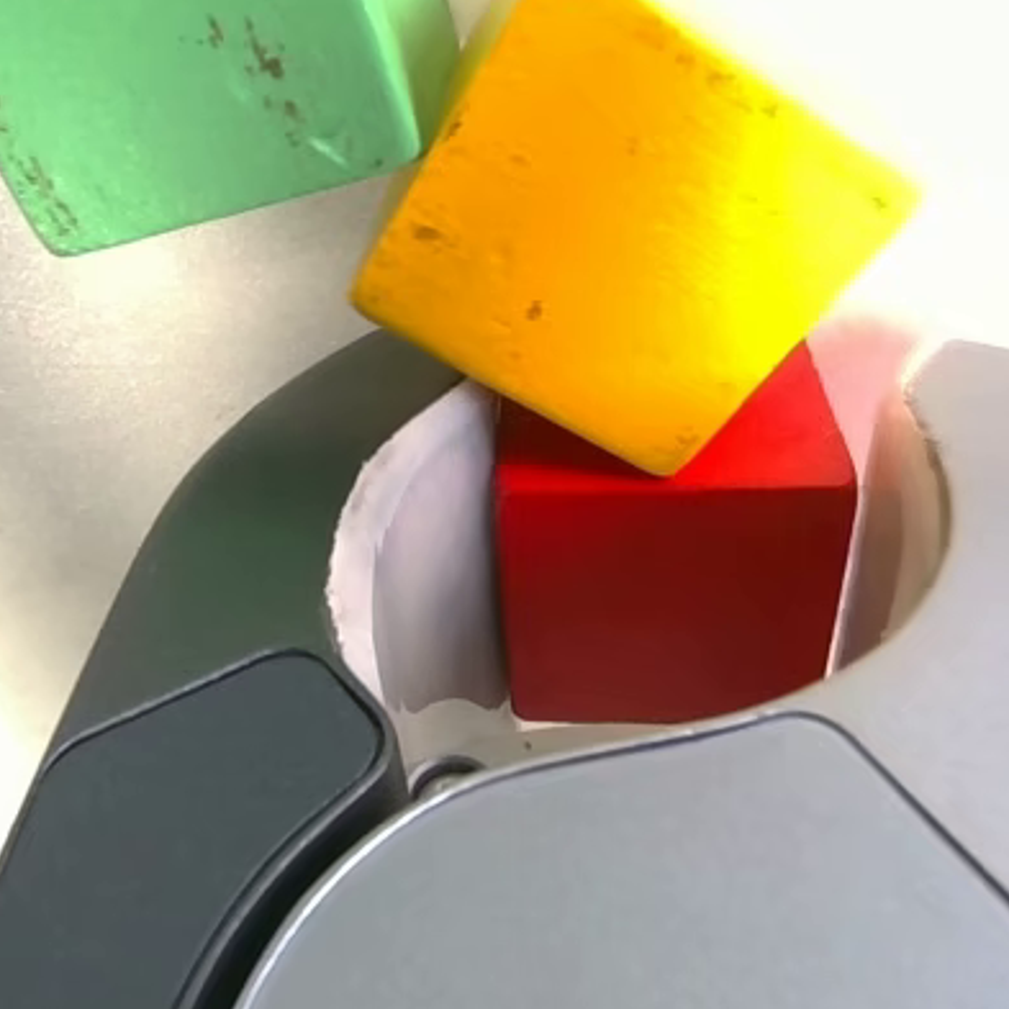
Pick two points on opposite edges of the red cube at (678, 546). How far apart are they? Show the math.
Real size: about 4.0 cm
Opposite edges: (498, 583), (853, 512)
Apparent size = sqrt((853 - 498)^2 + (583 - 512)^2) = 362 px
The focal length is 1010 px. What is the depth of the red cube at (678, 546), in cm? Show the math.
Distance = focal length * real size / apparent size = 1010 * 4.0 / 362 = 11.2 cm
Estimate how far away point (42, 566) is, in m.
0.18
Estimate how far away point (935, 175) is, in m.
0.13
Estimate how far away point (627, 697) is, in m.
0.12
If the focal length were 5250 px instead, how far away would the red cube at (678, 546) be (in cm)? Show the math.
Distance = focal length * real size / apparent size = 5250 * 4.0 / 362 = 58.0 cm
